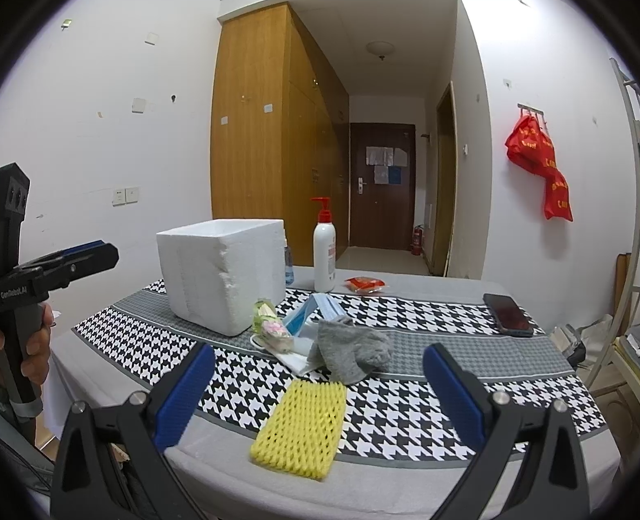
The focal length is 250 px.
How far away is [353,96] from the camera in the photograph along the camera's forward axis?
3.431 meters

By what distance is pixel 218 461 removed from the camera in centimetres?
15.6

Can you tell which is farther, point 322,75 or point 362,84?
point 362,84

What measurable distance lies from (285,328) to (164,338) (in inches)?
8.36

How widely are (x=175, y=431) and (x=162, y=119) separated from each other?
1662 millimetres

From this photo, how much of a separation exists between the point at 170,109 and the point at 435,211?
282.8 cm

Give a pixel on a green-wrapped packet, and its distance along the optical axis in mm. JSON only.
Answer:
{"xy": [269, 323], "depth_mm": 321}

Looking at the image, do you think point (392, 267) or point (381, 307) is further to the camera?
point (392, 267)

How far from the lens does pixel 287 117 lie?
4.875 feet

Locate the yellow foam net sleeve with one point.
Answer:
[299, 427]

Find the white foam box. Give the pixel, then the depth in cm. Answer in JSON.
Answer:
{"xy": [222, 272], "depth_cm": 33.2}

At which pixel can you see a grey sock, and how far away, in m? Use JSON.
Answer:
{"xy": [350, 352], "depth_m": 0.284}

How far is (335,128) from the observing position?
276.7cm

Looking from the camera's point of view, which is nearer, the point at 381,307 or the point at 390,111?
the point at 381,307

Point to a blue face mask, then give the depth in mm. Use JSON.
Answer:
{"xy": [303, 317], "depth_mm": 360}

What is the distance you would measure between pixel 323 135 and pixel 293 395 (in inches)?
99.95

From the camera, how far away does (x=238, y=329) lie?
36.4 cm

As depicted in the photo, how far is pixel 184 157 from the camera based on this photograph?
4.500 ft

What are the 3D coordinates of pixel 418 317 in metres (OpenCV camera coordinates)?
(0.178, 0.102, 0.417)

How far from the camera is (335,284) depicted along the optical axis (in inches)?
22.73

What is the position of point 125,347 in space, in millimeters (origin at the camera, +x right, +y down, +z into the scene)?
(-324, 140, 303)

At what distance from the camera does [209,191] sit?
66.23 inches
